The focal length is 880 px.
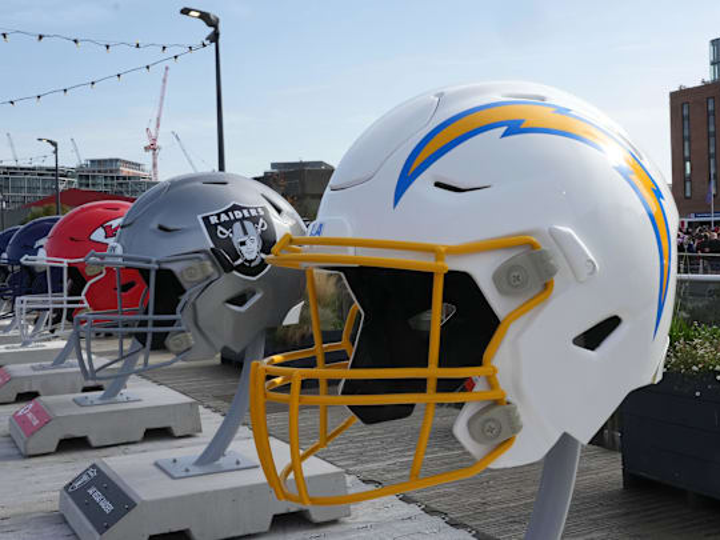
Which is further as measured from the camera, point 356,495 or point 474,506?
point 474,506

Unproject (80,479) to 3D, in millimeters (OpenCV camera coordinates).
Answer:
(-1666, 1250, 5362)

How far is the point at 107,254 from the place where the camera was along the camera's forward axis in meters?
4.76

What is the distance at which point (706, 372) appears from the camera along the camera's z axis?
4.56 m

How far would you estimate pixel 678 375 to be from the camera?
185 inches

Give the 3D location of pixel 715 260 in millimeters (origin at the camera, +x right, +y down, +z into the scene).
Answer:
(4358, -115, 10618)

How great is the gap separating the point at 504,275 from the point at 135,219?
3341 millimetres

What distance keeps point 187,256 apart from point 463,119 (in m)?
2.70

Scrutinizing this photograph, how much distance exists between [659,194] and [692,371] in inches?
105

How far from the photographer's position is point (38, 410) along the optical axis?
741 centimetres

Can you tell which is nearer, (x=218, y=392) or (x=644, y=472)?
(x=644, y=472)

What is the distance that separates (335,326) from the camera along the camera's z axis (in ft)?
33.6

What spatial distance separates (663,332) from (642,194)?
368mm

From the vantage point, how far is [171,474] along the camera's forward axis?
198 inches

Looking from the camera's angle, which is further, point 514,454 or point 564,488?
point 564,488

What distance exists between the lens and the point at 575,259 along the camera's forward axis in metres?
1.97

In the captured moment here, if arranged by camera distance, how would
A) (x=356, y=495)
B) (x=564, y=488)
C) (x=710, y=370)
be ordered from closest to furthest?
(x=356, y=495) < (x=564, y=488) < (x=710, y=370)

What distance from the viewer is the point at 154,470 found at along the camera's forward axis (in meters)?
5.17

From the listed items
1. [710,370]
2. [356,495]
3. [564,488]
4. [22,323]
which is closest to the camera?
[356,495]

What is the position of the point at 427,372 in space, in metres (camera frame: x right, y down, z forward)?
(0.14, 0.22, 1.87)

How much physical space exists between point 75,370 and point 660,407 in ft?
22.0

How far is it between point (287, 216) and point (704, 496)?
8.98 ft

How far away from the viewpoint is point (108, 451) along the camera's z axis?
7.11m
